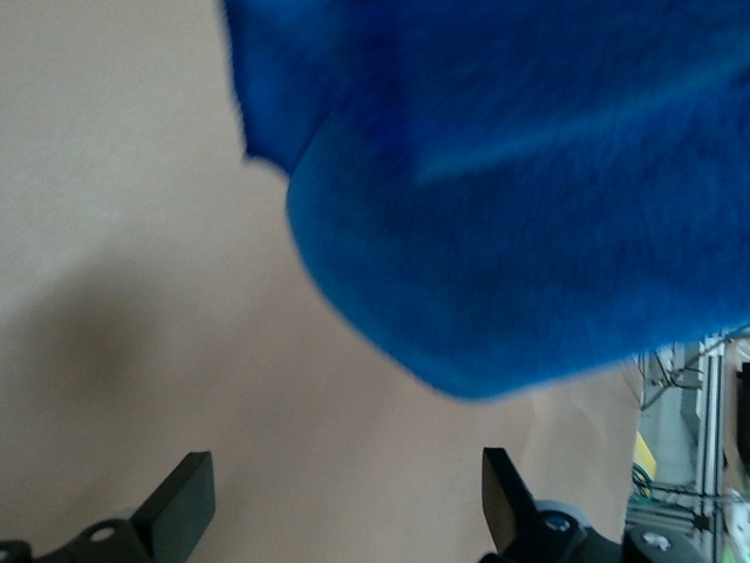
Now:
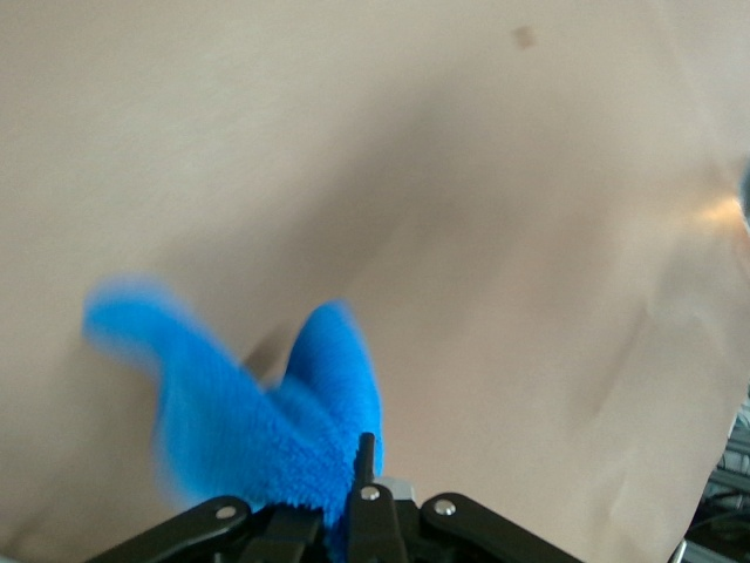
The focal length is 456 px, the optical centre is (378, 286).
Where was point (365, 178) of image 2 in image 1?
[180, 275]
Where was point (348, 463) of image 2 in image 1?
on the gripper
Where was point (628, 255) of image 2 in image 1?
hidden
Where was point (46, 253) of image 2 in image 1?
out of view
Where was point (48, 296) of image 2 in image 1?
out of view
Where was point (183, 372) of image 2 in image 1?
out of view
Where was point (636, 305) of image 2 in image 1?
[523, 403]
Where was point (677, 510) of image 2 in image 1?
out of view
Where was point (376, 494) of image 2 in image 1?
on the gripper
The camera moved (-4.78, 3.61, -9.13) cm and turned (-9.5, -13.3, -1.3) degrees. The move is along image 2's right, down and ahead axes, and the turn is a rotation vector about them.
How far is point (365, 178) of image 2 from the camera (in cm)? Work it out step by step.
Same point in image 1: (180, 275)
Lens distortion: small
With the camera's turn undone = (180, 275) rotated by (9.5, 13.3, 1.3) degrees = (295, 198)
Disparity in x = 295 - 365 = -70 px
Pixels from centre = 295 - 378 = -83 px
Depth = (focal length · move right - pixels from centre · move ahead) / disparity = (456 · (-4.78) - (-83) · (-9.13)) / (-70) = (-2179.68 - 757.79) / (-70) = -2937.47 / (-70) = 42.0 cm
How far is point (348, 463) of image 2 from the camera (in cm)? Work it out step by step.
Same point in image 1: it moves with the camera, so can't triangulate
Estimated depth ≈ 13.6 cm
